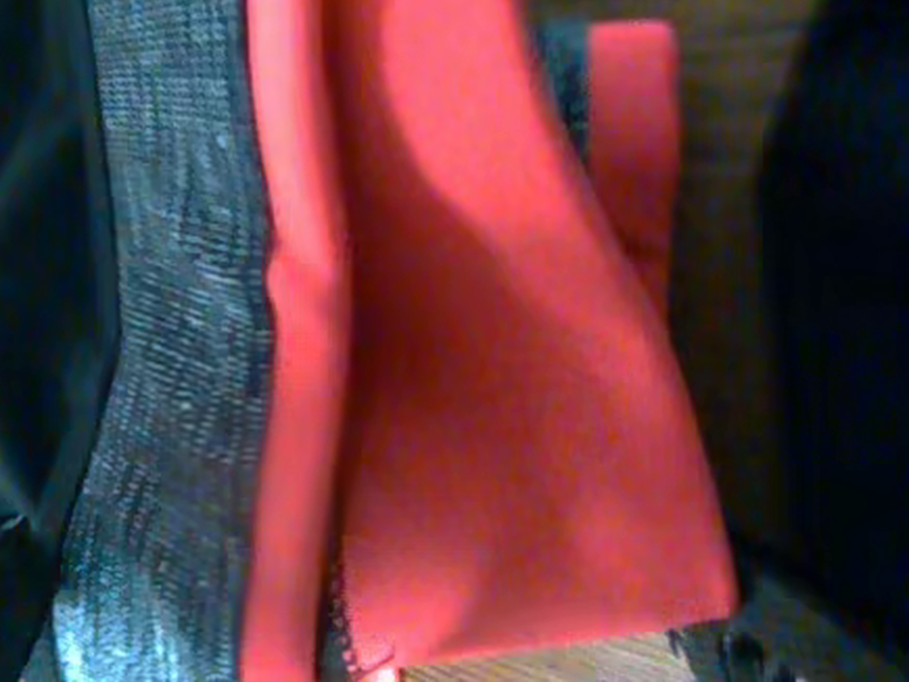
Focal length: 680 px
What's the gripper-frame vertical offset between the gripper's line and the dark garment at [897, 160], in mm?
up 55
